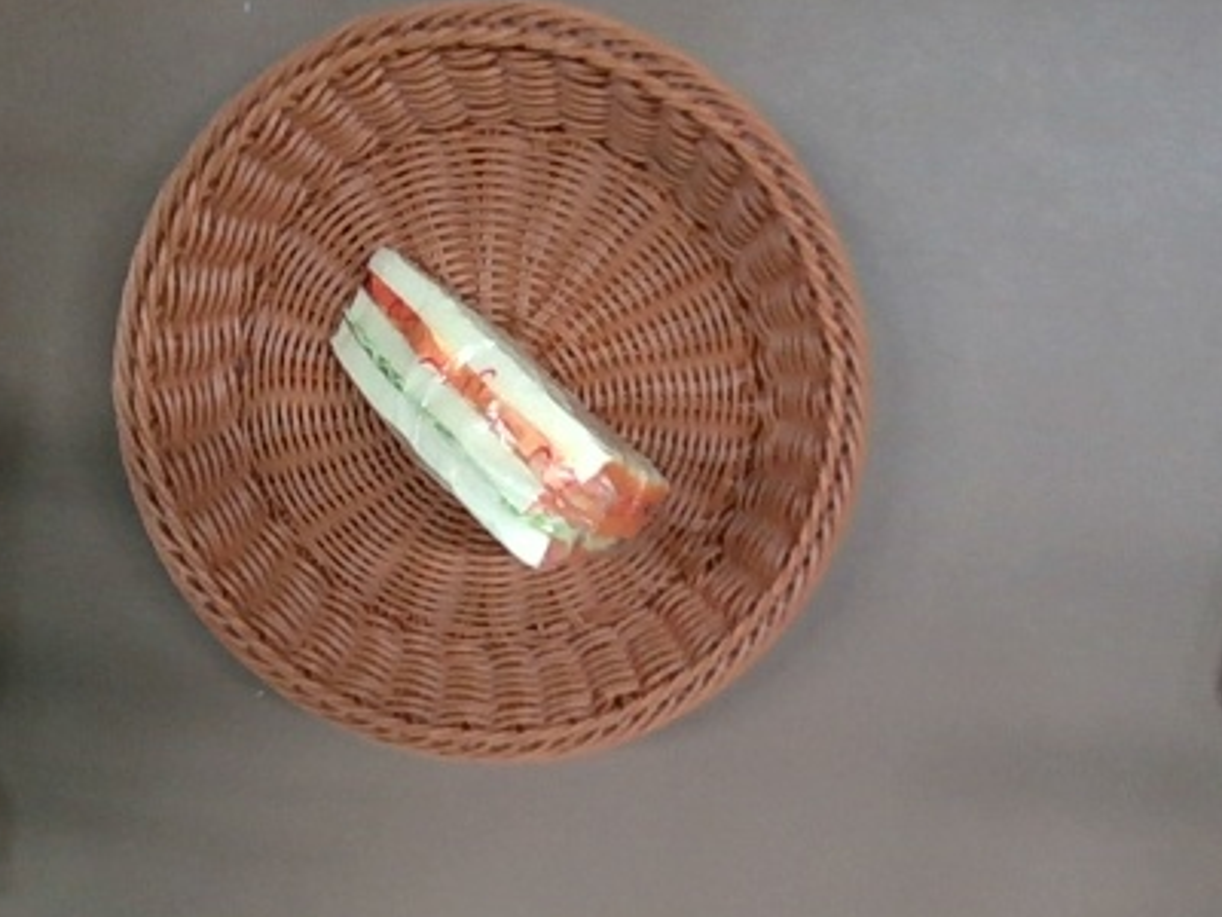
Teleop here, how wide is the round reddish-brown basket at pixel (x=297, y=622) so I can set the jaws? 28.9 cm.
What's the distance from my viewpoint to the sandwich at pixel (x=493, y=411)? 41.3 cm.
